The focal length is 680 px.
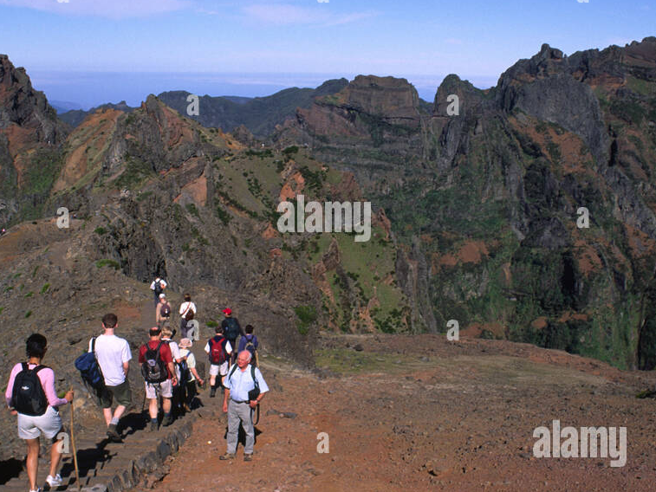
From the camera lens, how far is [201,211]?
153 feet

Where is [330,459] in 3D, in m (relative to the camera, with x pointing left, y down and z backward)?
(-0.04, 3.80, -11.98)

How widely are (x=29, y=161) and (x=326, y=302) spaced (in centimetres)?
4062

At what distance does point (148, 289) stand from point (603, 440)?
1539cm

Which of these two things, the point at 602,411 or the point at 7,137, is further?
the point at 7,137

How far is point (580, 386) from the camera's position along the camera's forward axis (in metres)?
22.4

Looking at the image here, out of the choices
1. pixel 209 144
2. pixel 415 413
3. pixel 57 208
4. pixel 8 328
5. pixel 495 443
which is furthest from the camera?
pixel 209 144

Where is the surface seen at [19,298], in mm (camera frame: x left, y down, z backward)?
(10741, 1830, -23483)

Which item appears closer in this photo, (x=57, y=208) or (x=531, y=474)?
(x=531, y=474)

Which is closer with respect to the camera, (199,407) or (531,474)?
(531,474)

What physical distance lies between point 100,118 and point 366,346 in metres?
59.4

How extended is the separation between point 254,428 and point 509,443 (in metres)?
5.17

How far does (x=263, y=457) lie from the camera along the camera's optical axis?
11.6 metres

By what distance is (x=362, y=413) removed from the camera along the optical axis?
1553cm

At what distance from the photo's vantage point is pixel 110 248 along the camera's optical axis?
2633 cm

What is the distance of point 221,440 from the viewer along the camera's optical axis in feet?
40.6

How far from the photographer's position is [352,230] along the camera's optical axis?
6499 cm

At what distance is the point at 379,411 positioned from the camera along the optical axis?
15934 mm

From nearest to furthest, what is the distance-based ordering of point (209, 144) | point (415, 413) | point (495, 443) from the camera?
point (495, 443)
point (415, 413)
point (209, 144)

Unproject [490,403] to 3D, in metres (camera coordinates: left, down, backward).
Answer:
(-4.34, 4.20, -18.01)

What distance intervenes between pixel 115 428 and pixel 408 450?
535cm

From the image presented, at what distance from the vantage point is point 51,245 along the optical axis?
2802cm

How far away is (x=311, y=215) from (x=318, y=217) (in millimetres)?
878
